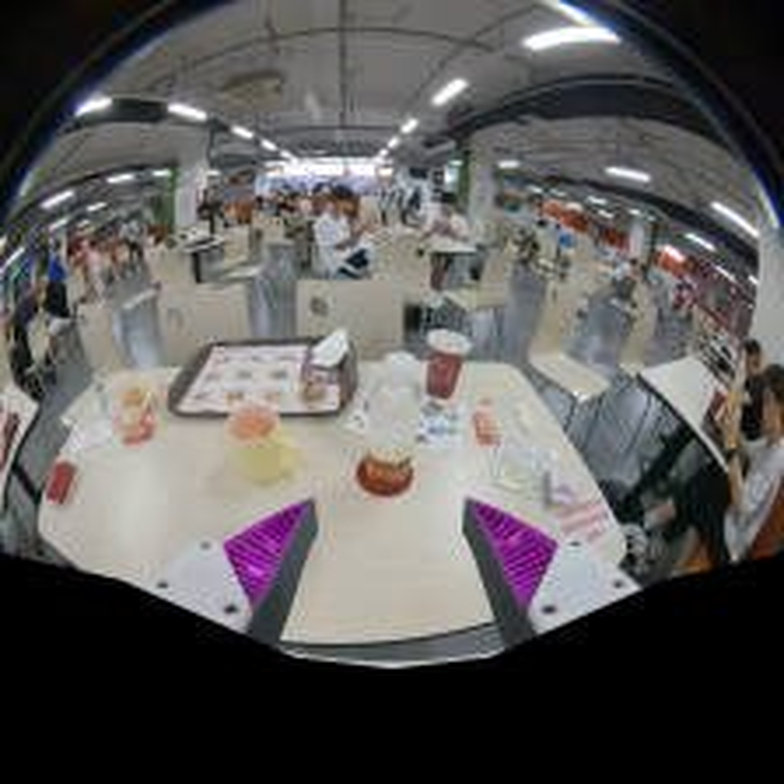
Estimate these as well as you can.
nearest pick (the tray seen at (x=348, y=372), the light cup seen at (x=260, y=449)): The light cup
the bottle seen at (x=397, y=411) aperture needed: 5.6 cm
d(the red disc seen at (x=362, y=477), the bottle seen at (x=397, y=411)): 15.9 cm
